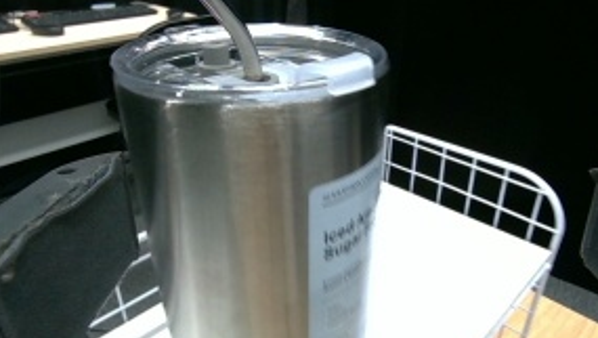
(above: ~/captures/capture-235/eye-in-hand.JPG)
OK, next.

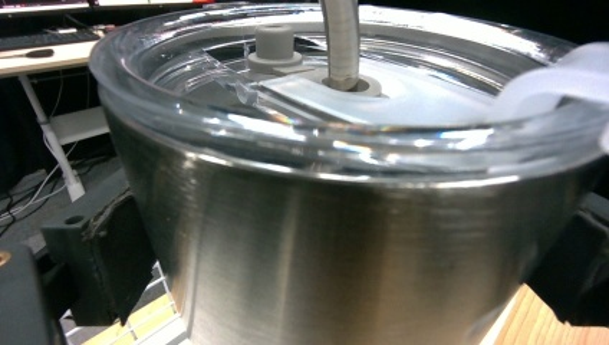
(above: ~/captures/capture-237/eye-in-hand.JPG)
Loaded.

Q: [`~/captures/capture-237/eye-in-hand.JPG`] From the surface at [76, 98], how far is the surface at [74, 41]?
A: 56.0 cm
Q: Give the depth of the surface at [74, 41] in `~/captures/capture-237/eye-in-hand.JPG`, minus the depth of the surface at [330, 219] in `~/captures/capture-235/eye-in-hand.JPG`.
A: 115.8 cm
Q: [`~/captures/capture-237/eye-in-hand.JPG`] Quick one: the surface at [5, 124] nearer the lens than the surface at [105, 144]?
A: Yep
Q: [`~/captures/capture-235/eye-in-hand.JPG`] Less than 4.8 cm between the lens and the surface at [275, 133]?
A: Nope
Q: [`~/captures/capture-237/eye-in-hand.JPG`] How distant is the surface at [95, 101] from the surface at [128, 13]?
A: 54.6 cm
